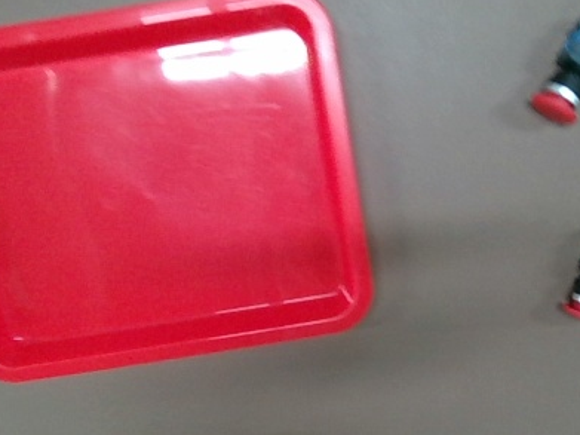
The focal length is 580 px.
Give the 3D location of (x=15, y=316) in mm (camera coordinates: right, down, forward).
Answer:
(-228, 85, 507)

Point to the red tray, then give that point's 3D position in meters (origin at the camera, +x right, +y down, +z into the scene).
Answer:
[344,211], at (0.043, -0.004, 0.445)

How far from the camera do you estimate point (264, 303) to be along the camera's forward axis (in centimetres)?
48.7

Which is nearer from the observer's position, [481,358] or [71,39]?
[71,39]

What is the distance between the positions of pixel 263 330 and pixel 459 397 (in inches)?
7.37

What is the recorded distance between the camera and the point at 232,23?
0.44m

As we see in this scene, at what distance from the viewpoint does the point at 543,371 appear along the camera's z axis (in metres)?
0.48

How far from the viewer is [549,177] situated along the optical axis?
0.46 meters

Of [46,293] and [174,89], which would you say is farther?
[46,293]

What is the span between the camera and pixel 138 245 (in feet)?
1.60

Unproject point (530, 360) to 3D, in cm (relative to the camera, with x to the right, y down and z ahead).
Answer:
(21.3, 12.6, 47.9)

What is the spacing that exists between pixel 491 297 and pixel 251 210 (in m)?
0.22

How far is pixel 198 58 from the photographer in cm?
46.2

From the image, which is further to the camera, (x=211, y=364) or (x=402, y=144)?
(x=211, y=364)

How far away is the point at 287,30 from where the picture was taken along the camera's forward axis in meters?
0.45

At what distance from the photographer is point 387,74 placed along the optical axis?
454mm

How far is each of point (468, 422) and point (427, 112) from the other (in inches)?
10.86

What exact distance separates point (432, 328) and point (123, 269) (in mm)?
264
